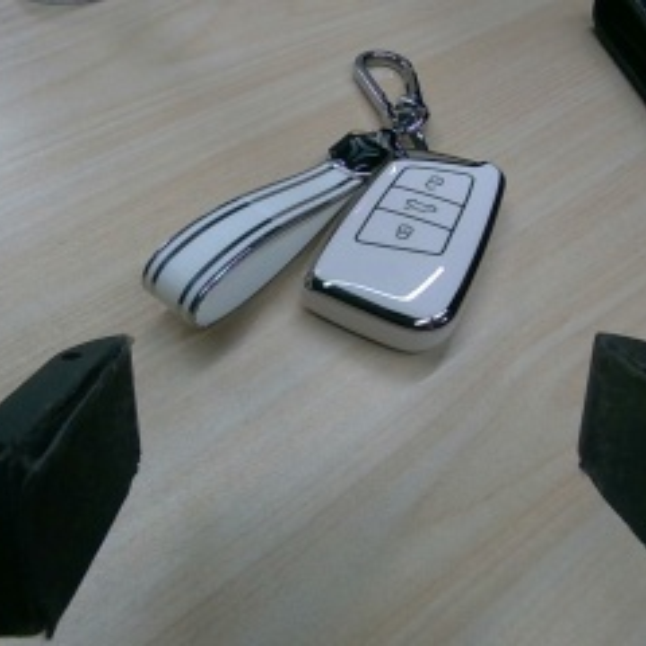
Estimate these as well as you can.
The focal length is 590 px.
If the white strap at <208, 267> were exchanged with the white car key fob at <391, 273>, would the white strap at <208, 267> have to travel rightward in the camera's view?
Yes.
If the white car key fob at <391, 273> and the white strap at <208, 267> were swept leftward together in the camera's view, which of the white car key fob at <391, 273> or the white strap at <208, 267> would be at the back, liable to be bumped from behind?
The white car key fob.
